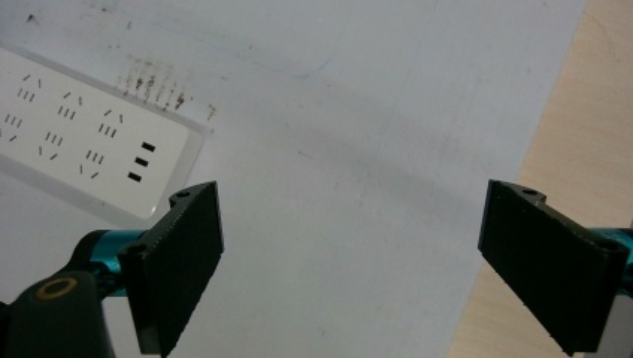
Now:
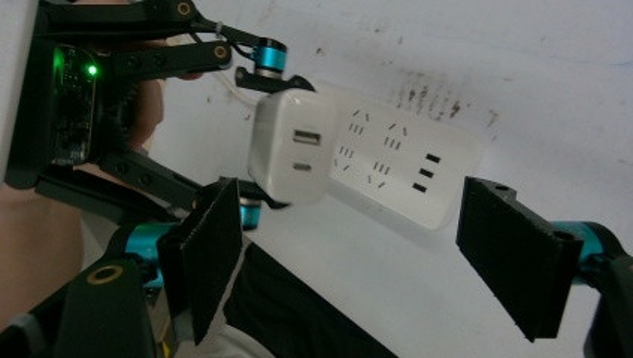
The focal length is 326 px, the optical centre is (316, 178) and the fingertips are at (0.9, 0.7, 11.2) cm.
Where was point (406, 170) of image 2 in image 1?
[121, 159]
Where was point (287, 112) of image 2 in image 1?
out of view
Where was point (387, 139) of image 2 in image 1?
[102, 126]
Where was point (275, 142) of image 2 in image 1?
out of view
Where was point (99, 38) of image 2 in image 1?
out of view
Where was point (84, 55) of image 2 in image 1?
out of view
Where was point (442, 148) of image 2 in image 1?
[158, 137]
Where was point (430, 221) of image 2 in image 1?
[144, 210]
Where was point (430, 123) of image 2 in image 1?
[148, 111]
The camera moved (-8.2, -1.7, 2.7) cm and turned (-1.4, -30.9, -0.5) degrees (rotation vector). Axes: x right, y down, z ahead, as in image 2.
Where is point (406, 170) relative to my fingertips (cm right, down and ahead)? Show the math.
Match in image 1: (121, 159)
Lens distortion: small
Without the rotation = (121, 159) rotated by (1.4, 30.9, 0.5) degrees = (316, 153)
Disparity in x = 316 - 406 = -90 px
Pixels from centre = 316 - 316 = 0 px
Depth = (focal length * move right - pixels from centre * move ahead) / disparity = (326 * (-8.2) - 0 * 2.7) / (-90) = (-2673.2 - 0) / (-90) = -2673.2 / (-90) = 29.7 cm
Right of the camera = (x - centre x) * depth / focal length = (406 - 316) * 29.7 / 326 = 8.2 cm
Down from the camera = (y - centre y) * depth / focal length = (170 - 178) * 29.7 / 326 = -0.7 cm
Offset = (right, down, depth) - fingertips = (8.2, -0.7, 29.7) - (0.9, 0.7, 11.2) = (7.3, -1.4, 18.5) cm
Between the fingers? no
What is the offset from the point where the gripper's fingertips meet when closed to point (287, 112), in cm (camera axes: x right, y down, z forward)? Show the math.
Match in image 1: out of view, so can't triangulate
Depth: about 14.3 cm
Right of the camera = (x - centre x) * depth / focal length = (287 - 316) * 14.3 / 326 = -1.3 cm
Down from the camera = (y - centre y) * depth / focal length = (112 - 178) * 14.3 / 326 = -2.9 cm
Offset = (right, down, depth) - fingertips = (-1.3, -2.9, 14.3) - (0.9, 0.7, 11.2) = (-2.2, -3.6, 3.1) cm
Between the fingers? no
